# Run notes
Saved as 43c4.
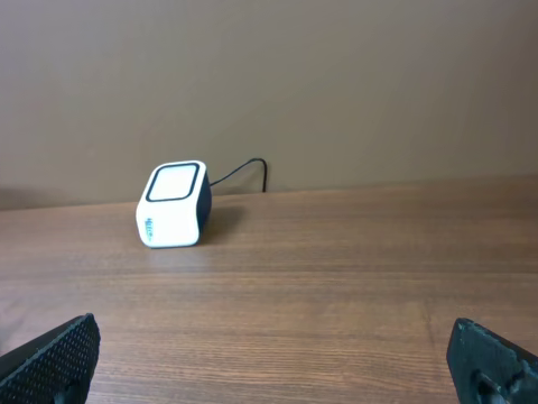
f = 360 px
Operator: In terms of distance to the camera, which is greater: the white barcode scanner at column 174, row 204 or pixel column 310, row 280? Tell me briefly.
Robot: The white barcode scanner at column 174, row 204 is farther.
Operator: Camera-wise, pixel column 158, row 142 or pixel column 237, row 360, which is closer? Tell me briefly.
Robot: Pixel column 237, row 360 is nearer.
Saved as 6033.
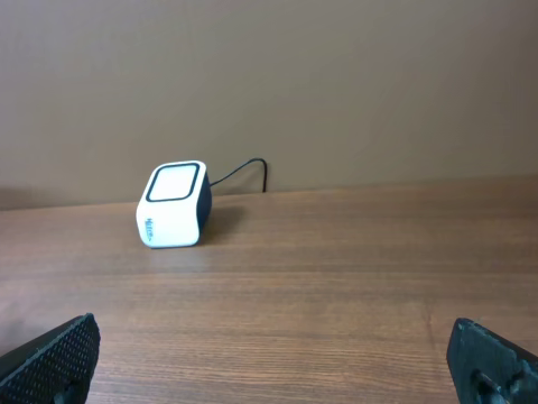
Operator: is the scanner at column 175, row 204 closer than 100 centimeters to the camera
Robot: Yep.
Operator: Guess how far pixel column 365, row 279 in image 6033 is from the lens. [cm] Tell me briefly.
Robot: Close to 39.6 centimeters.
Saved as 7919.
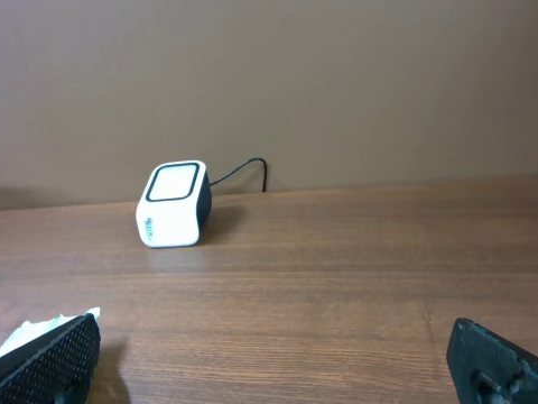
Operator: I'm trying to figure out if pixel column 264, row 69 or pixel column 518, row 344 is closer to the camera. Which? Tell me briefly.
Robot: That's pixel column 518, row 344.
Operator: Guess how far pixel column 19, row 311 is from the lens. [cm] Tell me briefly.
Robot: Looks like 43.6 centimeters.
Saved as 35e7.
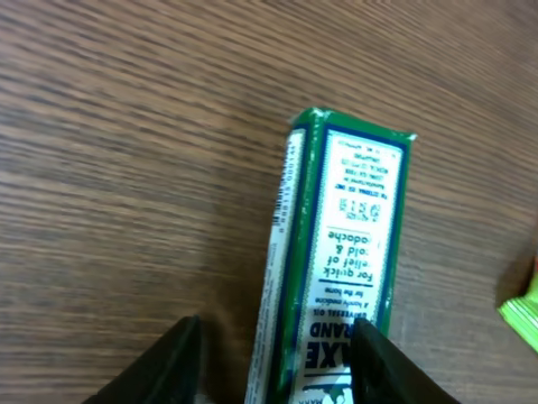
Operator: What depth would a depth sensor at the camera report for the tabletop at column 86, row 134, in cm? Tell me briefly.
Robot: About 9.4 centimeters from the camera.
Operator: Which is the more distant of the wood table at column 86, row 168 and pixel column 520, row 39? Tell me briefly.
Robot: Pixel column 520, row 39 lies farther out.
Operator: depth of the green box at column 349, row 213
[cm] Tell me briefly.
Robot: The green box at column 349, row 213 sits about 9.1 centimeters away.
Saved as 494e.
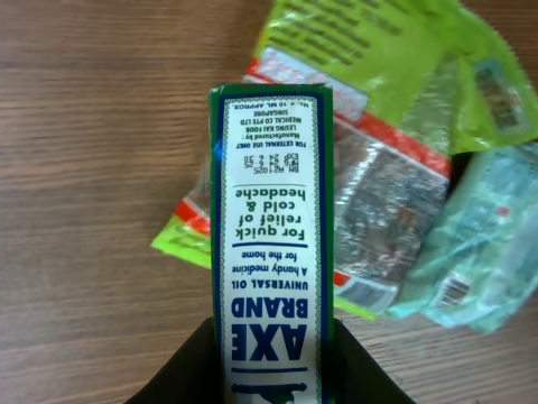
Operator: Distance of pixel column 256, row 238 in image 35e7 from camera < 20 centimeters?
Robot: Yep.
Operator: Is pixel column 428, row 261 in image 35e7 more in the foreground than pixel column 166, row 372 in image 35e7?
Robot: Nope.
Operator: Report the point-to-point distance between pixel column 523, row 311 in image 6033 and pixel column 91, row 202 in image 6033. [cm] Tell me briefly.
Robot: Estimated: 72.0 centimeters.
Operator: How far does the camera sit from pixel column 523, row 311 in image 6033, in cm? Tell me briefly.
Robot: Approximately 32.4 centimeters.
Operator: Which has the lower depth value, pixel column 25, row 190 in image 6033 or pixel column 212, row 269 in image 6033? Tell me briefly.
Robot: I'd say pixel column 212, row 269 in image 6033.
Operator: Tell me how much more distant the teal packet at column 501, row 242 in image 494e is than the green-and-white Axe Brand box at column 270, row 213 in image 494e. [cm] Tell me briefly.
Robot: By about 12.7 centimeters.
